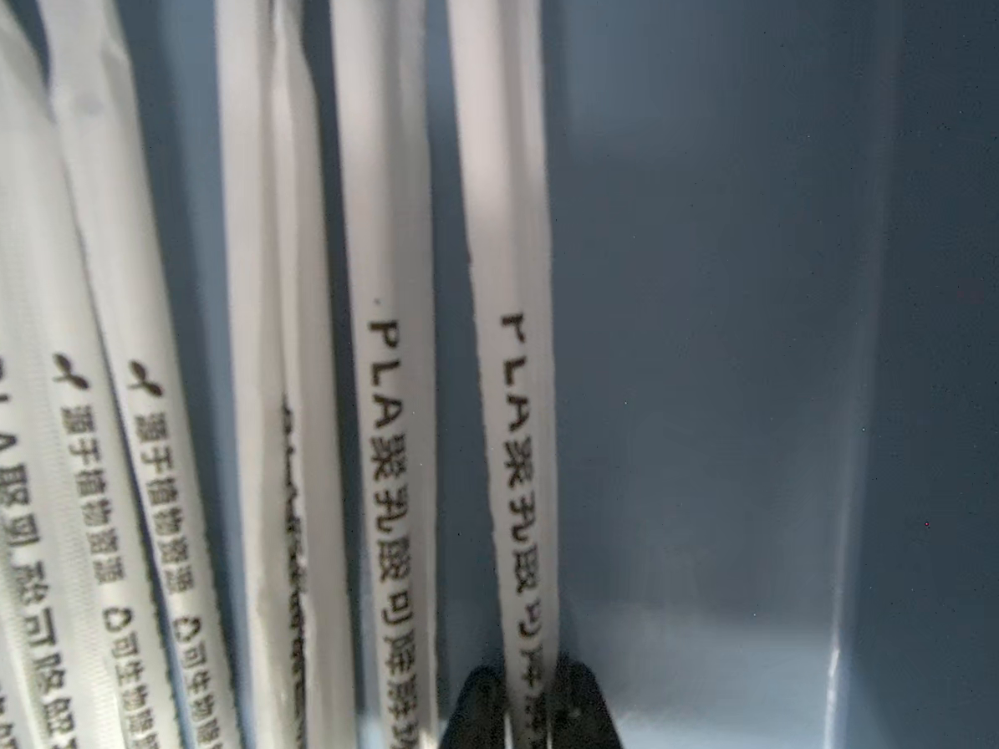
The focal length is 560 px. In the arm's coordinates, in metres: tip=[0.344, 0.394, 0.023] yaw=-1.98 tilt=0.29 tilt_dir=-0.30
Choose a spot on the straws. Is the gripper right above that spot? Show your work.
Straws: at (522, 501)
Where the gripper would land: (524, 686)
Offset right in the image ≈ -0.001 m
Offset up in the image ≈ 0.032 m
Image right, in the arm's axes = (cos(yaw), sin(yaw)) = (cos(-1.98), sin(-1.98)) = (-0.398, -0.917)
Image up, in the arm's axes = (-sin(yaw), cos(yaw)) = (0.917, -0.398)
Move = offset right × image right + offset up × image up = -0.001 × (-0.398, -0.917) + 0.032 × (0.917, -0.398) = (0.030, -0.012) m
Goal = tip + move = (0.344, 0.394) + (0.030, -0.012) = (0.374, 0.382) m
Distance to move = √(0.030² + (-0.012)²) = 0.032 m
Lined up (within 0.02 m)? 0.032 ≥ 0.02, so no
